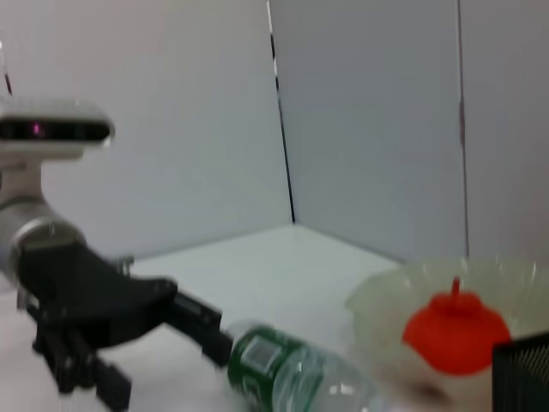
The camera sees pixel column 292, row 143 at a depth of 89.7 cm.
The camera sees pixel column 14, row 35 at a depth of 72.0 cm.
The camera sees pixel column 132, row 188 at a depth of 82.7 cm.
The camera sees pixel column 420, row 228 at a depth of 64.7 cm.
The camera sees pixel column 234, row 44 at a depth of 85.2 cm.
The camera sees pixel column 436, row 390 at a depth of 41.0 cm.
